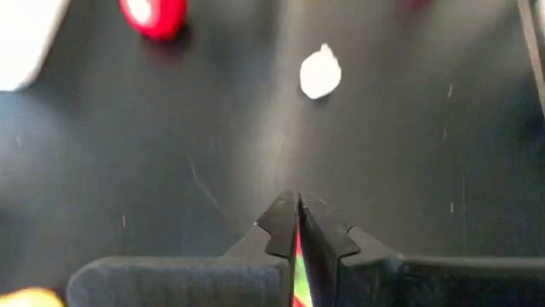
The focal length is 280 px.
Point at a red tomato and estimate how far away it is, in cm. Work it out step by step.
Pixel: (156, 16)
Endpoints: (127, 20), (184, 20)
Size in pixels = 184 − 127 = 57 px
Real size ≈ 5.7 cm
Depth = focal length × real size / size in pixels = 280 × 5.7 / 57 = 28.0 cm
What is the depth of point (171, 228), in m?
0.255
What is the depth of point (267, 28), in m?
0.331
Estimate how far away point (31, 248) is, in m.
0.239
